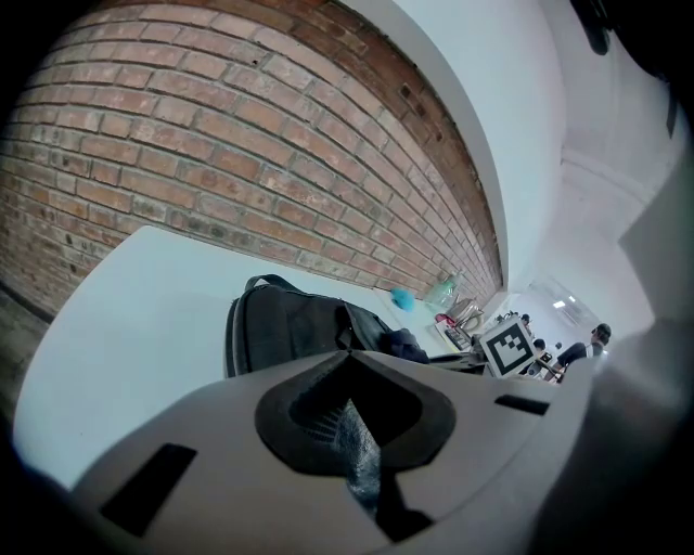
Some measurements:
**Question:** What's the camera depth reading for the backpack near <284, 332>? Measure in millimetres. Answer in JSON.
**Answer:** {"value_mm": 143}

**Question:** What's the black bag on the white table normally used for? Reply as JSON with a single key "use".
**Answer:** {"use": "carrying belongings"}

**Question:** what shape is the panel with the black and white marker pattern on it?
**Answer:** roughly square

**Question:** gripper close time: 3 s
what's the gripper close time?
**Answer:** The gripper close time is 3 s.

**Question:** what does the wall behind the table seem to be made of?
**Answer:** It seems to be made of reddish-brown bricks with mortar between them.

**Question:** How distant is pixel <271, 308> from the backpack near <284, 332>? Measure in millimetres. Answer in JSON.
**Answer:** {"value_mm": 30}

